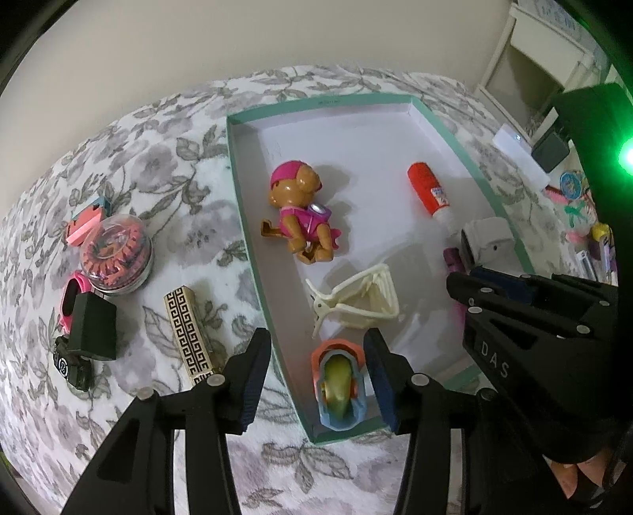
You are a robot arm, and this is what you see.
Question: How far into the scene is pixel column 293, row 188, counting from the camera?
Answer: 164 millimetres.

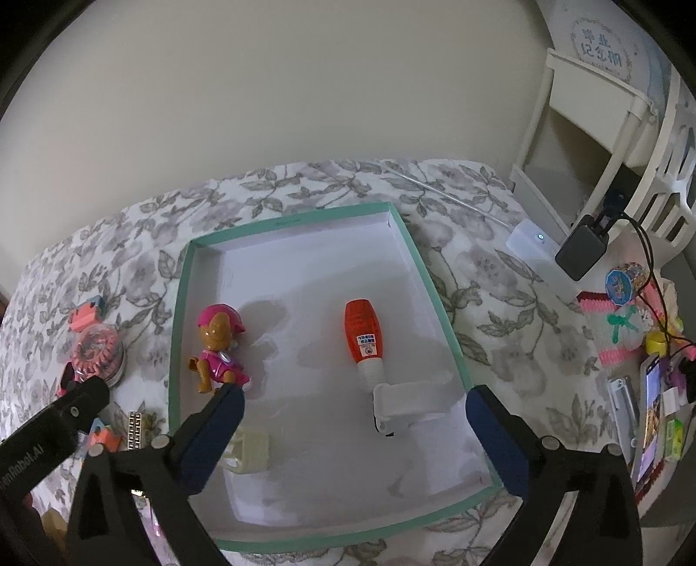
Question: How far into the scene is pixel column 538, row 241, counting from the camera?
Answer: 262 millimetres.

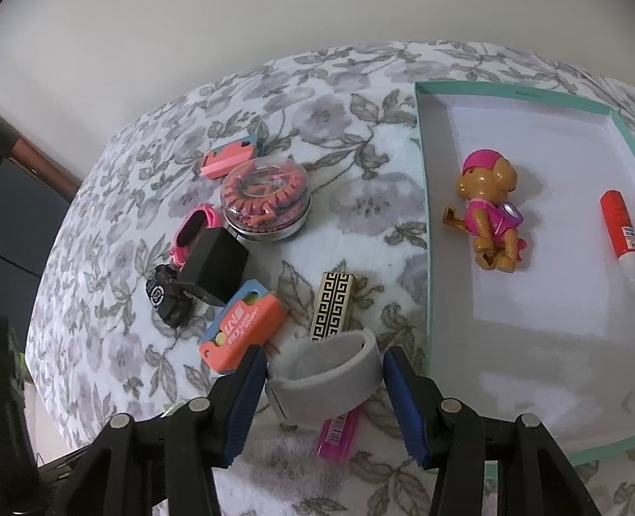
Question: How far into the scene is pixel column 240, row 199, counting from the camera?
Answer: 201 millimetres.

